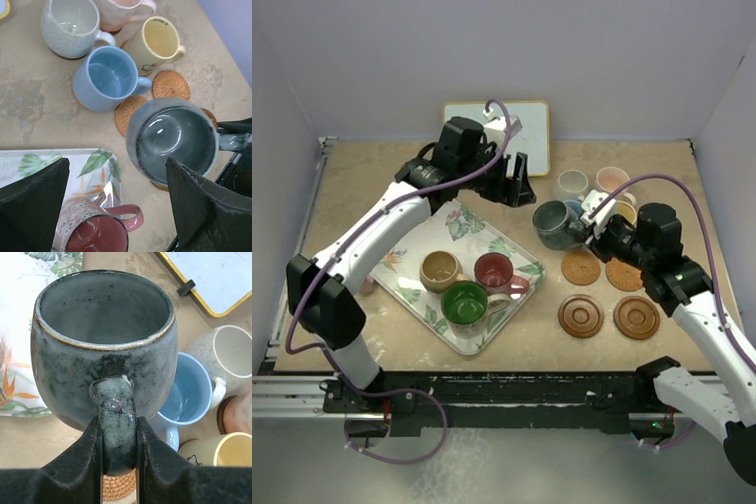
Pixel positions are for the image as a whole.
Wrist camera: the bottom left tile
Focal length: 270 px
The distance from the camera to the dark grey-blue cup at pixel (103, 337) is 20.1 centimetres.
The physical width of the dark grey-blue cup at pixel (103, 337) comes out to 8.3 centimetres.
